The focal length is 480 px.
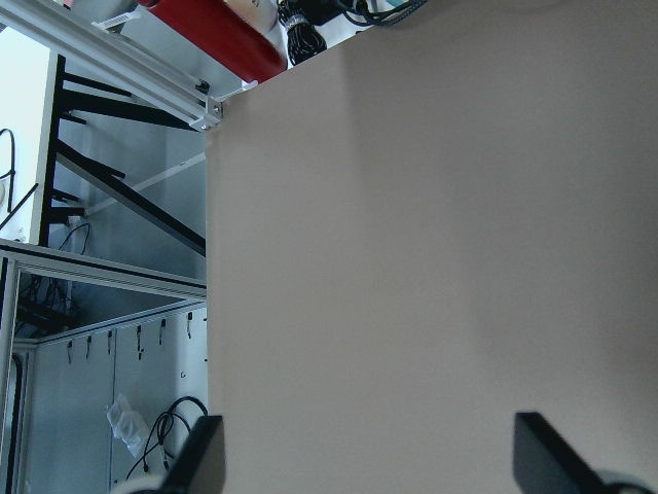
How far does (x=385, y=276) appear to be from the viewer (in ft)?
1.456

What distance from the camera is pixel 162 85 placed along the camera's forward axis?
53.7cm

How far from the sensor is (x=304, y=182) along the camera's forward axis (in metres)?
0.525

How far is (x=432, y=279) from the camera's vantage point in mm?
417

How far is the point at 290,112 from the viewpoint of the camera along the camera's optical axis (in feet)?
1.824

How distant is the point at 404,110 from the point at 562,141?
15.2 cm

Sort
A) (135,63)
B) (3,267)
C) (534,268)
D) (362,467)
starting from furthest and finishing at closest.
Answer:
(3,267) > (135,63) > (362,467) > (534,268)

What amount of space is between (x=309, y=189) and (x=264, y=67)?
227 mm

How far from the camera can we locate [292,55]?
0.640 metres

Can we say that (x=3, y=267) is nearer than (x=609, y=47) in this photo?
No

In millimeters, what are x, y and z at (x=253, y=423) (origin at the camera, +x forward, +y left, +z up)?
(488, 78, -177)

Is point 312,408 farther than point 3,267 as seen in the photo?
No

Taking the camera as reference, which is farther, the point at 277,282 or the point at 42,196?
the point at 42,196

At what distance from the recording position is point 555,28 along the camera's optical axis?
1.324 feet

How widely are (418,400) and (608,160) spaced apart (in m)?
0.240

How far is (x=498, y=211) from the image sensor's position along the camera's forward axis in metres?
0.401

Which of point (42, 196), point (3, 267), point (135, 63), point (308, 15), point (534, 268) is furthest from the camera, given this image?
point (42, 196)

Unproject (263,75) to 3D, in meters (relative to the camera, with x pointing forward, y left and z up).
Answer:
(0.650, 0.089, 0.236)

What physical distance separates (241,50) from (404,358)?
1.434ft

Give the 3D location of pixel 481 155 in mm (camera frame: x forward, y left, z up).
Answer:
(420, -134, 82)

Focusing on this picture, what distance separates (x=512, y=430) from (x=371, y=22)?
0.412 m

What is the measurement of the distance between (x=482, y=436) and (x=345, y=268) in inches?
7.58

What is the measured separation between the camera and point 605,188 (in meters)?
0.359
